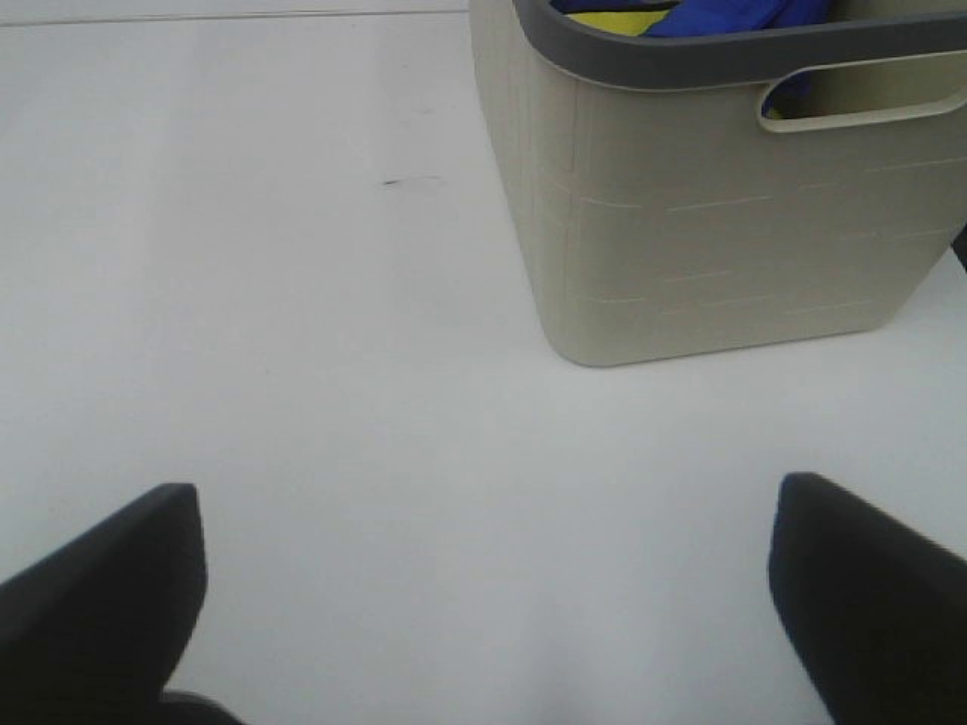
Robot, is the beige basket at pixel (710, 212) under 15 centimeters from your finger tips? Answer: nope
